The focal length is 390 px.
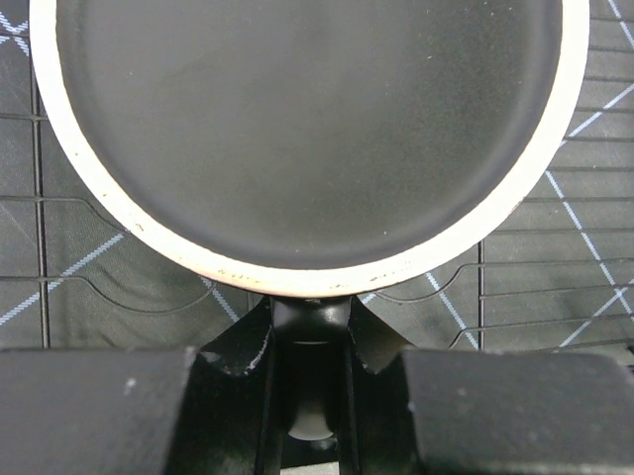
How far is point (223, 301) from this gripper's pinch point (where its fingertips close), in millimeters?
77

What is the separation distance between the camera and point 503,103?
0.07 m

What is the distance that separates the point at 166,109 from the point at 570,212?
0.26 meters

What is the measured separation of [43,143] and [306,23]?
0.577 ft

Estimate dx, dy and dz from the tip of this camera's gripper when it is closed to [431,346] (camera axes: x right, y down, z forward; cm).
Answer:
(2.8, 0.5, -6.6)

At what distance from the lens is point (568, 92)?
2.76 inches

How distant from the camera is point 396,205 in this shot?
7.2 centimetres

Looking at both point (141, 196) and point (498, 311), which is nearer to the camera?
point (141, 196)

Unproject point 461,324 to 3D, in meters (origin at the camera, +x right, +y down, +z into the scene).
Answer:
(0.087, 0.052, 0.236)

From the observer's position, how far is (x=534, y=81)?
7.2 centimetres

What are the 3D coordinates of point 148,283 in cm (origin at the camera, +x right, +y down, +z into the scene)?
(-8.8, 2.3, 20.1)

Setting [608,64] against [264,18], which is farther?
[608,64]

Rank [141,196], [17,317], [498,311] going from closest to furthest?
[141,196] → [17,317] → [498,311]

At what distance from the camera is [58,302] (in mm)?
193

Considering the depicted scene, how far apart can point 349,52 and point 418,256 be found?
4.2 cm

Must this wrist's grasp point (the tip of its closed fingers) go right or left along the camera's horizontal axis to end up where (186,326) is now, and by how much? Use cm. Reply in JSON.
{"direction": "left", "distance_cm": 6.6}

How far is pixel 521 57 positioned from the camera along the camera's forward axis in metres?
0.07

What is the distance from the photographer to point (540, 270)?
0.25 m

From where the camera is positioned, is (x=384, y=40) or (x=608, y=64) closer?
(x=384, y=40)

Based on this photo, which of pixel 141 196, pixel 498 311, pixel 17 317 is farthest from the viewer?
pixel 498 311

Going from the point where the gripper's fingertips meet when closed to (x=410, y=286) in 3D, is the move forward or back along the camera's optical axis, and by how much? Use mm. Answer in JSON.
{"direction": "forward", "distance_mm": 81}

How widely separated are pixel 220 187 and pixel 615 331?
297 millimetres

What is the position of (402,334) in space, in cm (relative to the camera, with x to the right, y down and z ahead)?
(2.0, 2.2, 9.1)

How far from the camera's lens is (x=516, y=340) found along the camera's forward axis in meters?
0.24

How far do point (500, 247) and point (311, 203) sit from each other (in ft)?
0.67

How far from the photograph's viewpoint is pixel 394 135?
0.07m
